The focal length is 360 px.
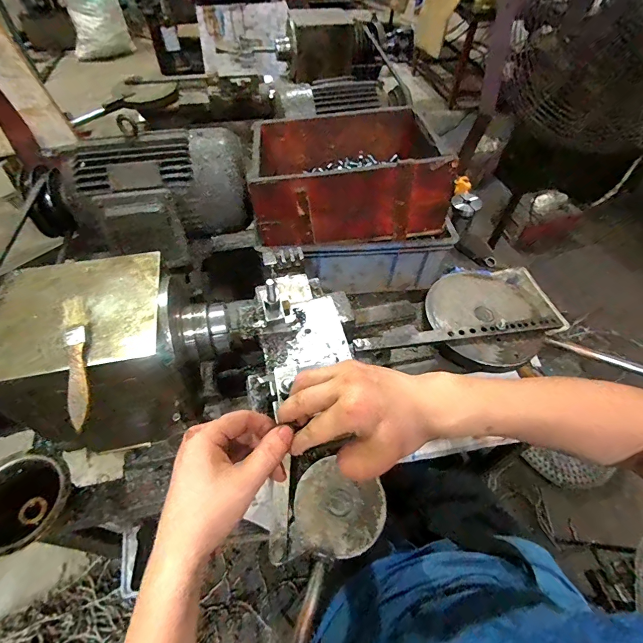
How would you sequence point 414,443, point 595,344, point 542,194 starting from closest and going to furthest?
point 414,443 → point 595,344 → point 542,194

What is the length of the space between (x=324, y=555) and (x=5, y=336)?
0.399 m

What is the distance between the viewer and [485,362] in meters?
0.553

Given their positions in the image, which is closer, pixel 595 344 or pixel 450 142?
pixel 595 344

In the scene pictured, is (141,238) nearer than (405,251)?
Yes

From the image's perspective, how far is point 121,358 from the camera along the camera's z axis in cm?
36.5

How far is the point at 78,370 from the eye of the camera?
1.130 feet

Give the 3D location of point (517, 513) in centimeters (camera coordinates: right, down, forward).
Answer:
(66.2, 64.9, 122.7)

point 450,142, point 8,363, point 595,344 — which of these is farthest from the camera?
point 450,142

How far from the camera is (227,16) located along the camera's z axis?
2247mm

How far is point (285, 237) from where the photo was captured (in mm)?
686

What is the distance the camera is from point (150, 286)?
16.52 inches

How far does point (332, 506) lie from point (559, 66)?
98.22 inches

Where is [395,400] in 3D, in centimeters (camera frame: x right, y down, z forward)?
(5.4, 5.8, 26.8)

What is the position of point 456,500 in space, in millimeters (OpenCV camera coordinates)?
(211, 280, 568)

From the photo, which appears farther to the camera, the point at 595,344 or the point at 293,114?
the point at 595,344

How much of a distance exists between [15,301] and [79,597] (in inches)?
40.17

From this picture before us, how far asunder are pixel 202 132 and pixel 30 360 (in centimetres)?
49.1

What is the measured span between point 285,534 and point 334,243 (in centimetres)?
51.5

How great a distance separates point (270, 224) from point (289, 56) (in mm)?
832

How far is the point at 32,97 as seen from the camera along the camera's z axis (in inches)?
27.49

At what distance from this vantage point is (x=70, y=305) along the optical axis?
15.27 inches

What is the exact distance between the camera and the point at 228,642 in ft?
3.367
